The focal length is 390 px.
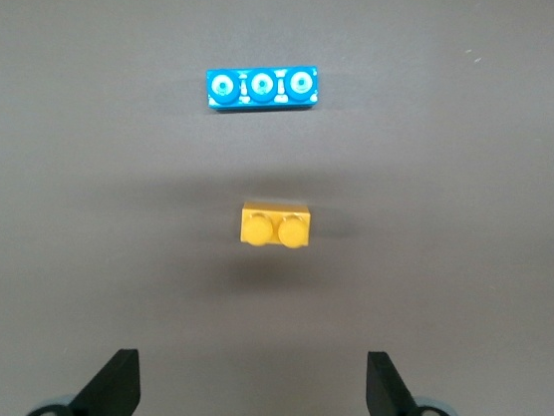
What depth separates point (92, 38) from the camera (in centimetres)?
34.9

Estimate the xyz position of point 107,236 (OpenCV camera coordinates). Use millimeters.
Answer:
(-169, 29, 384)

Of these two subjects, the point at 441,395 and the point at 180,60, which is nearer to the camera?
the point at 180,60

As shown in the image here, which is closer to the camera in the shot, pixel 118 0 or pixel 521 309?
pixel 118 0

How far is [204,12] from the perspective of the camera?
0.348m

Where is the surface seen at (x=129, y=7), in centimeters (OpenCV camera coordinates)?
(-13.2, -17.9, 34.5)

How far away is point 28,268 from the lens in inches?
15.25

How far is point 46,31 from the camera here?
13.63 inches

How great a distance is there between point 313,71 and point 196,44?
0.382 feet

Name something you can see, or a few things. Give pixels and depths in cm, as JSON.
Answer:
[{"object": "yellow block", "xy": [276, 225], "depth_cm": 34.8}, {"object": "blue brick", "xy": [261, 90], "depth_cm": 31.1}]

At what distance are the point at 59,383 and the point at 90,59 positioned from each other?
0.338 meters

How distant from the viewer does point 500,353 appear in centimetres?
42.3

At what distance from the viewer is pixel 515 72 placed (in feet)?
1.201

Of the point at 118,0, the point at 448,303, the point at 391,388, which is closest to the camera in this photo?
the point at 391,388

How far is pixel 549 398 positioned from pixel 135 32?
58.7 cm

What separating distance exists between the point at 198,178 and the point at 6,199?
188 mm

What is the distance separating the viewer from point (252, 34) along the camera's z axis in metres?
0.353

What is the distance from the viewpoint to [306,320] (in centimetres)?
40.8
